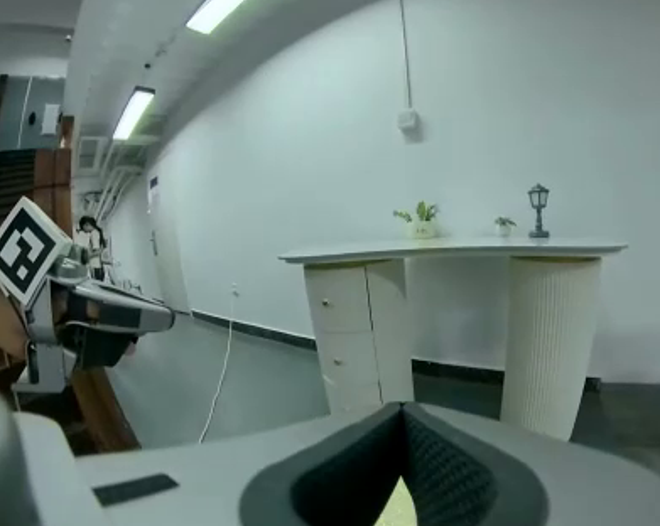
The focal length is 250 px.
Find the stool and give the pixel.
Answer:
(390, 523)

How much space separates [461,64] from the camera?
3.035 feet

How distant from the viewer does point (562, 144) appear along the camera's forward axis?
0.703 m

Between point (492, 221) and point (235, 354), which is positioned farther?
point (235, 354)

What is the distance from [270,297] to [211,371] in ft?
2.240

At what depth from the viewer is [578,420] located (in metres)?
0.587

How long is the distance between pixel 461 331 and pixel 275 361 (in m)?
1.241

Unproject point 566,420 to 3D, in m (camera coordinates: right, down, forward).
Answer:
(0.715, 0.509, 0.492)

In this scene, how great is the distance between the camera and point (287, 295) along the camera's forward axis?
186.6 centimetres

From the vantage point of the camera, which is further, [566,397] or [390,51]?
[390,51]

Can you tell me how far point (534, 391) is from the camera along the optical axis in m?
0.543

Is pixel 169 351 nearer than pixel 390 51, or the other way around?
pixel 390 51

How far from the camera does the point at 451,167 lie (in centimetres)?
104.0

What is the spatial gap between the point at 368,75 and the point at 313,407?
1.772 meters

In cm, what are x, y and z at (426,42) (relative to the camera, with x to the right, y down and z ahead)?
(40.8, -112.7, 100.8)

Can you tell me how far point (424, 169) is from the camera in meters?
1.124

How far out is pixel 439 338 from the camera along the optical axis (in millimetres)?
1175

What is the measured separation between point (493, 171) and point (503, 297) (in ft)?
1.883
